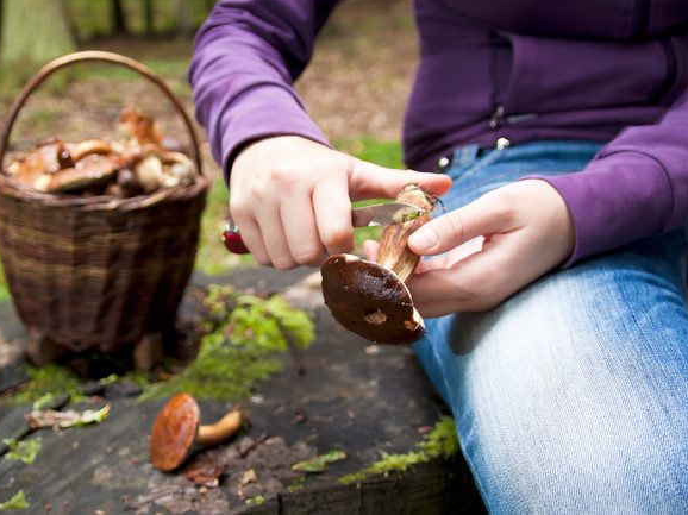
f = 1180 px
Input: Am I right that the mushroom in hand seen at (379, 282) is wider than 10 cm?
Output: no
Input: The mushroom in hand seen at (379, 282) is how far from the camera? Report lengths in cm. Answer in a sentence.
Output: The camera sees the mushroom in hand seen at (379, 282) at a depth of 69.2 cm.
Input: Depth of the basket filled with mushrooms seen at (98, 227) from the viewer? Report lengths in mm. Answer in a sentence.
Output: The basket filled with mushrooms seen at (98, 227) sits 1081 mm from the camera.
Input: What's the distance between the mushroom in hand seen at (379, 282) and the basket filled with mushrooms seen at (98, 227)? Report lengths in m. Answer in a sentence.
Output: Measured in 3D, the distance from the mushroom in hand seen at (379, 282) to the basket filled with mushrooms seen at (98, 227) is 0.456 m.
